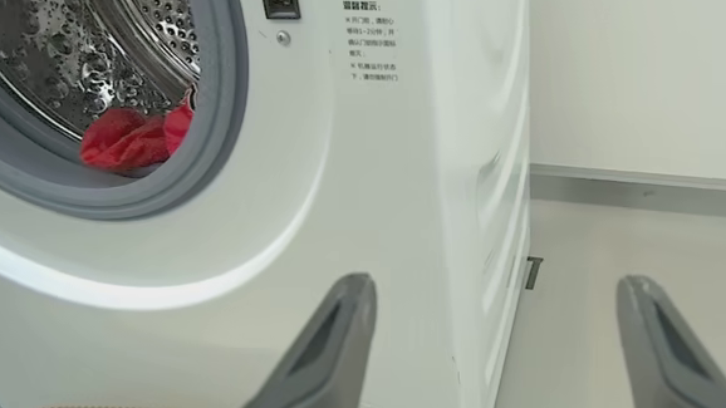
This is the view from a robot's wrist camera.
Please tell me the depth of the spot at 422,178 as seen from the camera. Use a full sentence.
The spot at 422,178 lies at roughly 40.4 cm from the camera.

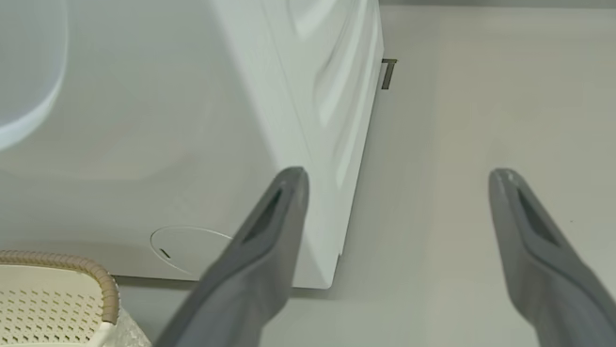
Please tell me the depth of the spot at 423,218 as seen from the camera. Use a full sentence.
The spot at 423,218 lies at roughly 55.4 cm from the camera.

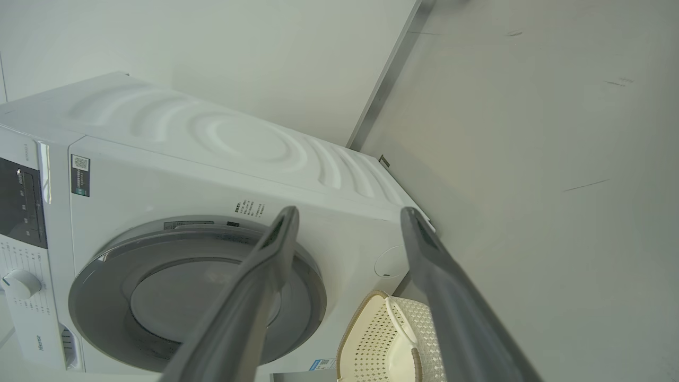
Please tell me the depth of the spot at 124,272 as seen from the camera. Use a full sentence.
The spot at 124,272 lies at roughly 45.6 cm from the camera.

